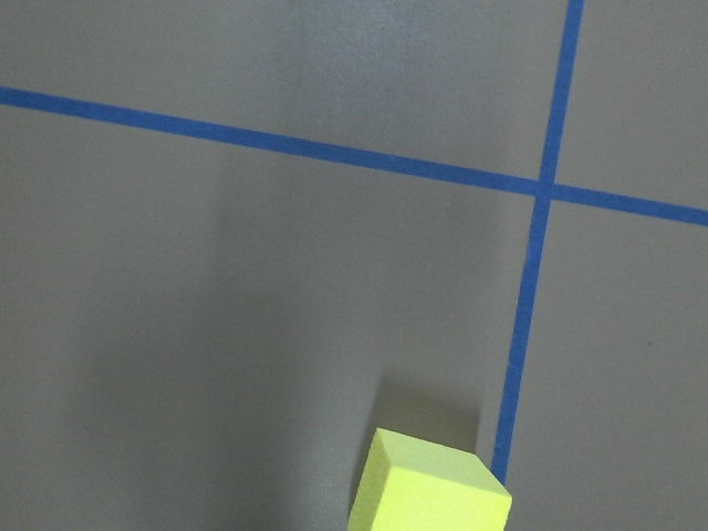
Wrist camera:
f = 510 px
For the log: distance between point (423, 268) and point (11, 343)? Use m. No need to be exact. Approximately 0.24 m.
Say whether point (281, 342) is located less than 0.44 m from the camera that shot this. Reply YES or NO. YES
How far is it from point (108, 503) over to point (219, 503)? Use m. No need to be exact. Roughly 0.06 m.
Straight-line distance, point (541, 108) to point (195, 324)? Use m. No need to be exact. I'd say 0.24 m.
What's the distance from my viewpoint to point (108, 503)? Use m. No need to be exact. The depth is 0.29 m.
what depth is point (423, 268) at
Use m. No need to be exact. Approximately 0.30 m.
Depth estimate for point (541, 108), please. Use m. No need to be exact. Maybe 0.31 m.
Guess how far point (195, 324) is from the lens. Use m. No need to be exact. Its depth is about 0.30 m.
